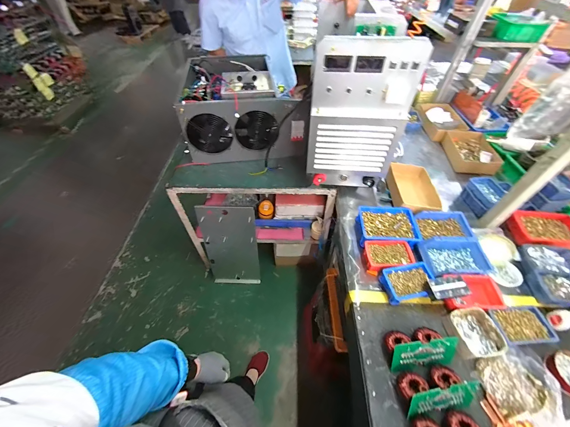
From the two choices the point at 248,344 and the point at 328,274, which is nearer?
the point at 328,274

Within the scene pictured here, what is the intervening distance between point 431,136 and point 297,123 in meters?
0.75

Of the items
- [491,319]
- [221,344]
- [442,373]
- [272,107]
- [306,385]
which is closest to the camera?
[442,373]

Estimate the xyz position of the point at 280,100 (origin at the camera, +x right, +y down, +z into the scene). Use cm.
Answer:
(-1.9, -47.2, 100.0)

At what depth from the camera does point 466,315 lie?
70.5 centimetres

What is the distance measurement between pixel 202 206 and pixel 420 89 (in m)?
1.44

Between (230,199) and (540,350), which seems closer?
(540,350)

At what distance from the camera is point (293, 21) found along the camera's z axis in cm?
232.9

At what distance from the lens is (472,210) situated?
3.162 ft

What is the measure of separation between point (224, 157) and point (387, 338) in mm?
965

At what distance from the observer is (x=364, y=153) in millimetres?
860

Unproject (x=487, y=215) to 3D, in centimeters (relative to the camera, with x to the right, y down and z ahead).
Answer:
(74.7, 0.8, 88.4)

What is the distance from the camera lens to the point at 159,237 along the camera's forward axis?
170.2 centimetres

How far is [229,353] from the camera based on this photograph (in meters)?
1.28

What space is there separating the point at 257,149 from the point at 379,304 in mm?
824

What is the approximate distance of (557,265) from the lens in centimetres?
76.3

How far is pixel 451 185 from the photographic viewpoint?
1166mm

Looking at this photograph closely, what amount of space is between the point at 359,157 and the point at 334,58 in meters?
0.34

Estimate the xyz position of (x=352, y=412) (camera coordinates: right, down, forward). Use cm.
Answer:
(28.3, 83.9, 101.3)

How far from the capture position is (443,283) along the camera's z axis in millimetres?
676

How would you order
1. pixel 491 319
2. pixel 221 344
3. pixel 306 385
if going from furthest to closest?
pixel 221 344 → pixel 306 385 → pixel 491 319

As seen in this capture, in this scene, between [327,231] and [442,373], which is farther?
[327,231]

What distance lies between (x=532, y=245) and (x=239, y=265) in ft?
4.29
